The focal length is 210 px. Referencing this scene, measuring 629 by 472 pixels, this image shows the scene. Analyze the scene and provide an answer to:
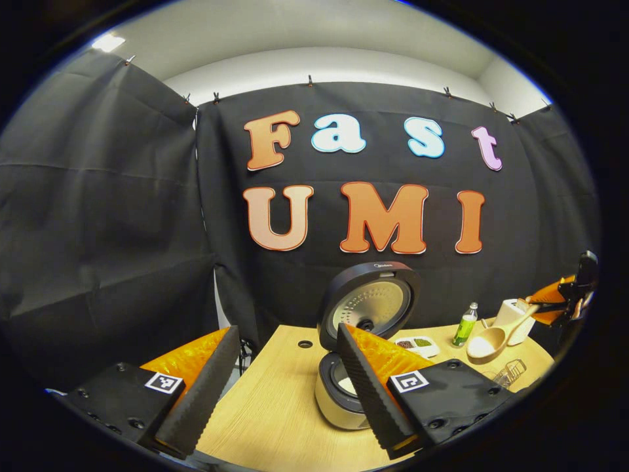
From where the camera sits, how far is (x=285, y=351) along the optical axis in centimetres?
67.5

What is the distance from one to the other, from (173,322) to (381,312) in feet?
2.53

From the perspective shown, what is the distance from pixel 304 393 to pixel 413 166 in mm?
999

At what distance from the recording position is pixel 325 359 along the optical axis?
0.43 meters

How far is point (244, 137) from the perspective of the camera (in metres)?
0.91

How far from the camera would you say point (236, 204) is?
0.98 m

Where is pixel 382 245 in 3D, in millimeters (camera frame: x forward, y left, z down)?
(827, -279, 43)

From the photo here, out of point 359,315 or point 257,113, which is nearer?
point 359,315

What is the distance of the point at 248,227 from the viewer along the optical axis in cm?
96.5

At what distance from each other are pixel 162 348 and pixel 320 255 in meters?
0.80

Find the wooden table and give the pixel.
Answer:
(271, 406)

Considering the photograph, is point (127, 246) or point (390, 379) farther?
point (127, 246)

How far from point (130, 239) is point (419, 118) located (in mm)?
1315

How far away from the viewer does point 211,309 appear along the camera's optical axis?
0.93 m

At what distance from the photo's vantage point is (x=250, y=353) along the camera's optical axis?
3.753ft

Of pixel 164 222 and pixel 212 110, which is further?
pixel 212 110

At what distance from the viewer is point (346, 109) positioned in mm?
806

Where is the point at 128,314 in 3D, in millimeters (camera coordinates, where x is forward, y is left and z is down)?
(429, 591, 296)

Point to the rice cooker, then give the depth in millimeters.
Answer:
(337, 393), 292 millimeters
